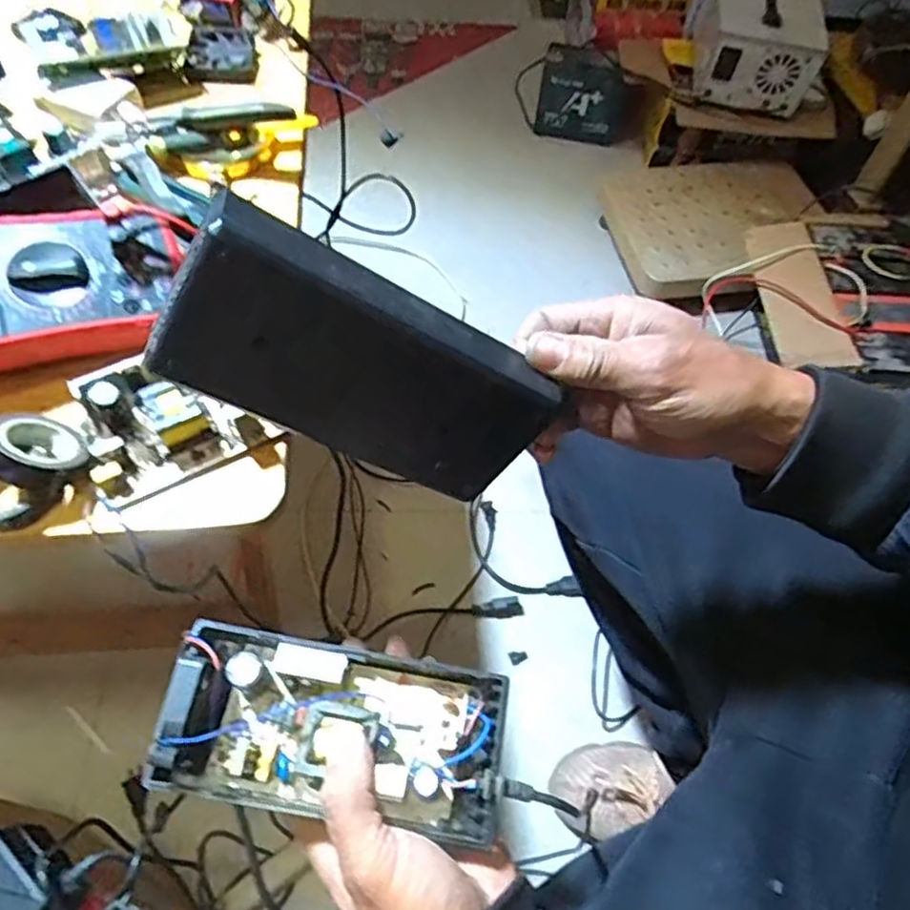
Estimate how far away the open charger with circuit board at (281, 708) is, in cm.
35.1
